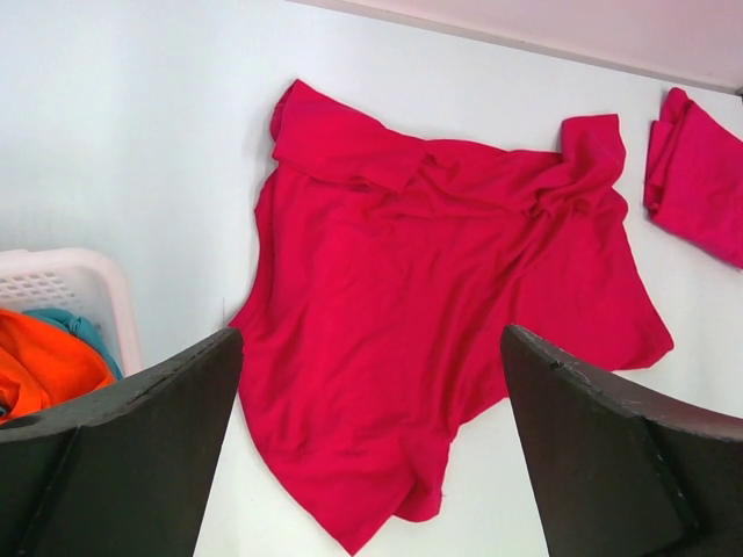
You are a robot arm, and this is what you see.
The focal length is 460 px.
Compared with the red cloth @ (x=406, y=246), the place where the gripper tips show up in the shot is lower.
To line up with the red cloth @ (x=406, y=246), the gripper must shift right.
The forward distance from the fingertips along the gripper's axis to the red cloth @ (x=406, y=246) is 29 centimeters.
